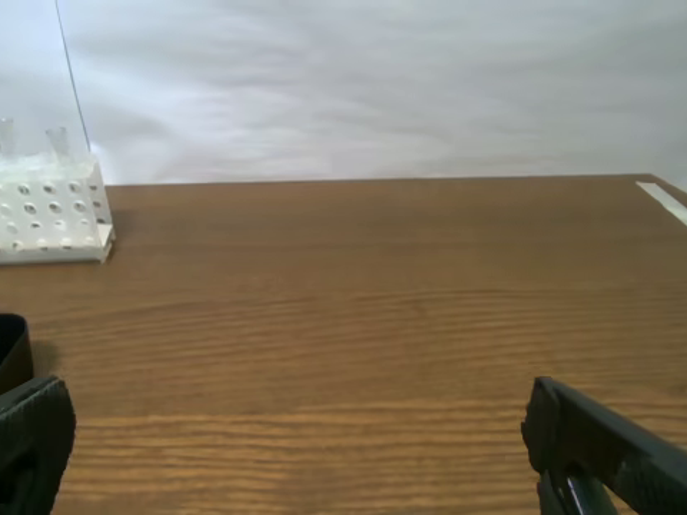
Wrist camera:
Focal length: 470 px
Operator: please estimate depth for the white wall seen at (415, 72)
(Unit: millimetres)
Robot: 578
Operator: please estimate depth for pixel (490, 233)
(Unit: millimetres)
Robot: 533
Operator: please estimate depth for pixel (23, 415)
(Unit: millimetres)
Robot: 77
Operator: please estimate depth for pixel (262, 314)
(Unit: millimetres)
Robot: 387
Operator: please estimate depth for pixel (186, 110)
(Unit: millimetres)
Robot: 557
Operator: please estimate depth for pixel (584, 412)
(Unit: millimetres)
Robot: 83
